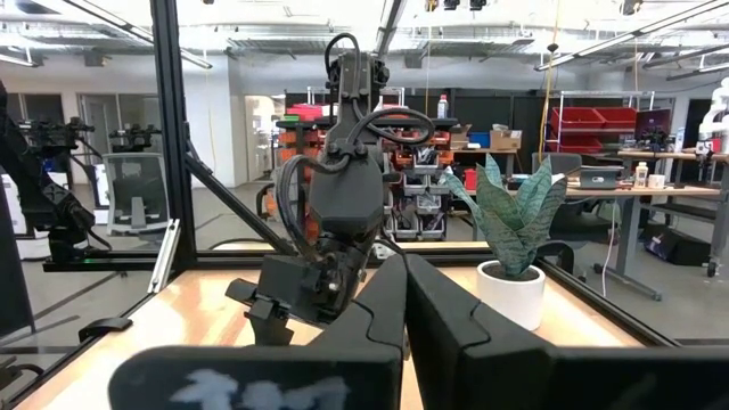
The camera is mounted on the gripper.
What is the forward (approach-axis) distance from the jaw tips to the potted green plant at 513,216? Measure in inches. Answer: about 13.7 in
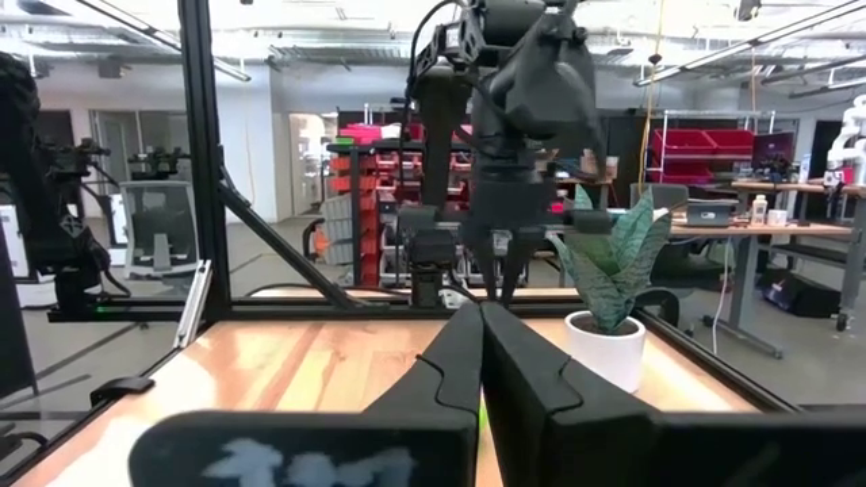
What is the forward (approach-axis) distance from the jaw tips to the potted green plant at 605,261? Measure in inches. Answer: about 13.7 in
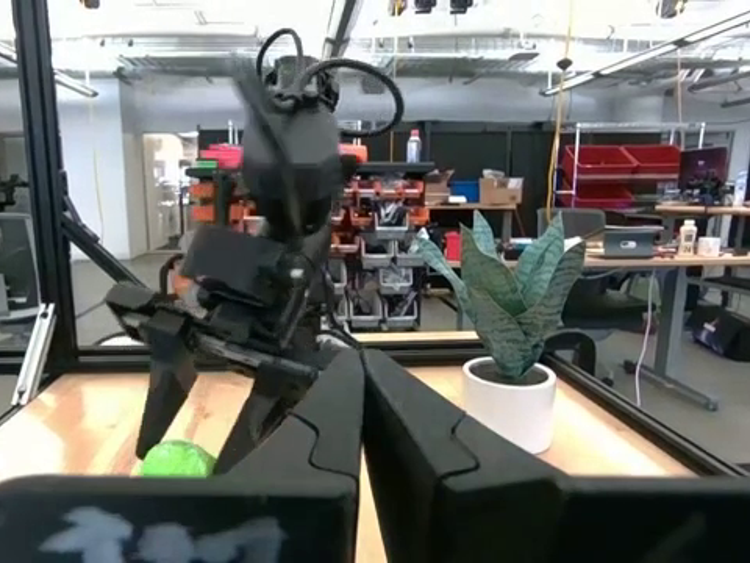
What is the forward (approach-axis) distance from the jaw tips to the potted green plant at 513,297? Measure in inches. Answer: about 13.7 in
